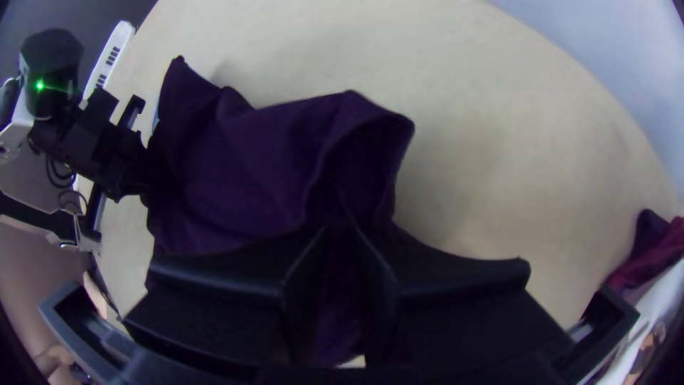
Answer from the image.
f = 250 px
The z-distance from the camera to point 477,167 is 16.2cm.
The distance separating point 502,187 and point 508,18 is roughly 16.8cm.
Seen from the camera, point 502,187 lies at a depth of 15.4cm.
